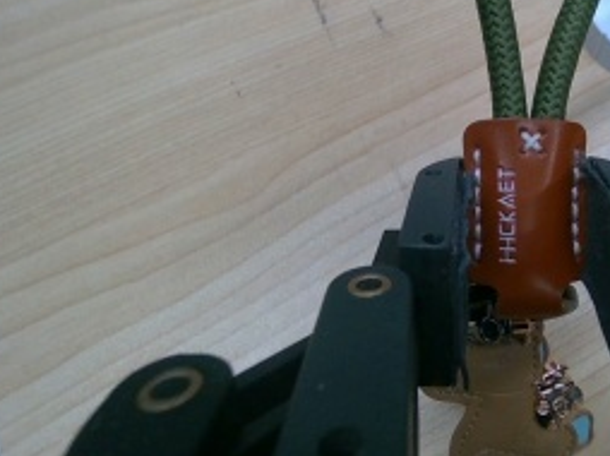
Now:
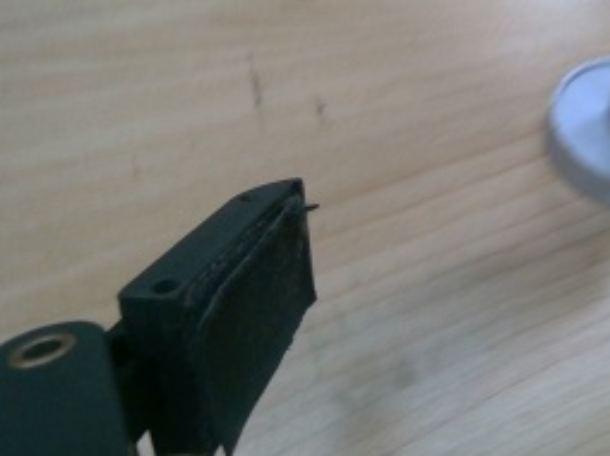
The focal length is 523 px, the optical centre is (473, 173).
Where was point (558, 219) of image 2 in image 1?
[597, 96]
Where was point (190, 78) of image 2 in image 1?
[259, 3]
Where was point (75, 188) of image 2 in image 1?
[193, 111]
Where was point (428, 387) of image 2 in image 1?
hidden
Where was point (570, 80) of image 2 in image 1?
out of view
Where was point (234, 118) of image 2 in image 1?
[307, 37]
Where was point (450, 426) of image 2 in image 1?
hidden
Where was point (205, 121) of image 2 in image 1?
[283, 41]
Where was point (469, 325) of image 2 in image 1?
hidden
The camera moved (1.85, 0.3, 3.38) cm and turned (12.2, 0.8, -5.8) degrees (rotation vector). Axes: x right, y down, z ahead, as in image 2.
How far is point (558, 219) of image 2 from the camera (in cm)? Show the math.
Match in image 1: (597, 96)
Lens distortion: small
Without the rotation = (597, 96) rotated by (-12.2, -0.8, 5.8) degrees = (590, 220)
Disparity in x = 590 - 558 = 32 px
Pixels from centre = 590 - 473 = 117 px
Depth = (focal length * move right - pixels from centre * move ahead) / disparity = (523 * 1.85 - 117 * 3.38) / 32 = (967.55 - 395.46) / 32 = 572.09 / 32 = 17.9 cm
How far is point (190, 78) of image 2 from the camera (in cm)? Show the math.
Match in image 1: (259, 3)
Lens distortion: small
Without the rotation = (259, 3) rotated by (-12.2, -0.8, 5.8) degrees = (273, 99)
Disparity in x = 273 - 190 = 83 px
Pixels from centre = 273 - 473 = -200 px
Depth = (focal length * move right - pixels from centre * move ahead) / disparity = (523 * 1.85 - (-200) * 3.38) / 83 = (967.55 - (-676)) / 83 = 1643.55 / 83 = 19.8 cm
